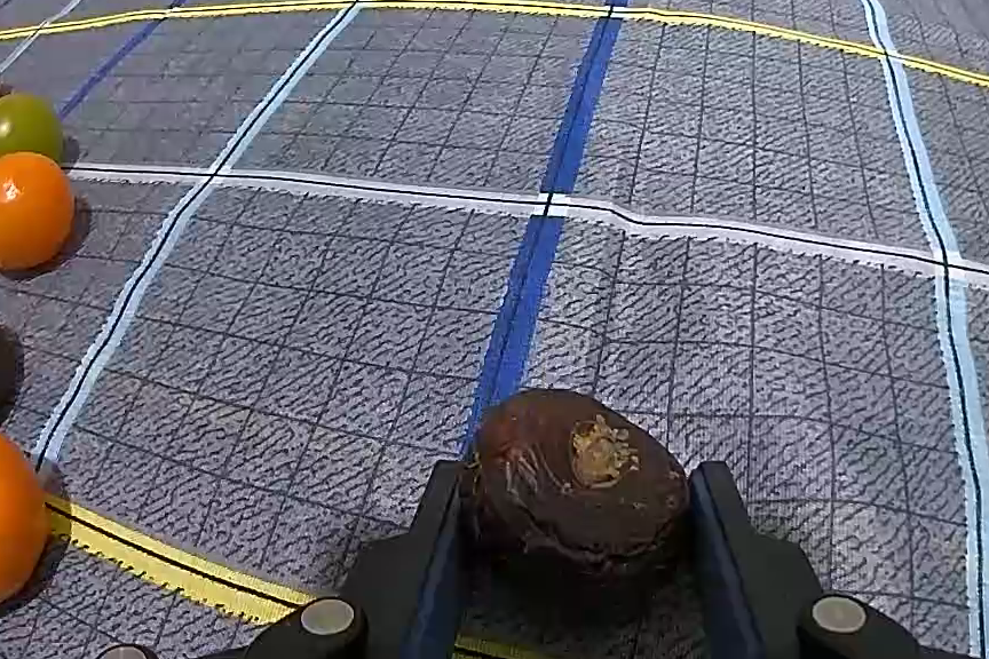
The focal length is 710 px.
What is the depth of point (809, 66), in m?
0.224
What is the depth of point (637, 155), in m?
0.191
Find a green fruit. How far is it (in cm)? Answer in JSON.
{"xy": [20, 124], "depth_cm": 17.1}
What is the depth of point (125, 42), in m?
0.254
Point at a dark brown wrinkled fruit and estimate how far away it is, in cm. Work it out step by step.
Location: (572, 495)
Opposite edges: (469, 489), (686, 497)
Apparent size = sqrt((686 - 469)^2 + (497 - 489)^2) = 217 px
Actual size: about 3.4 cm
Depth = focal length * actual size / apparent size = 710 * 3.4 / 217 = 11.1 cm
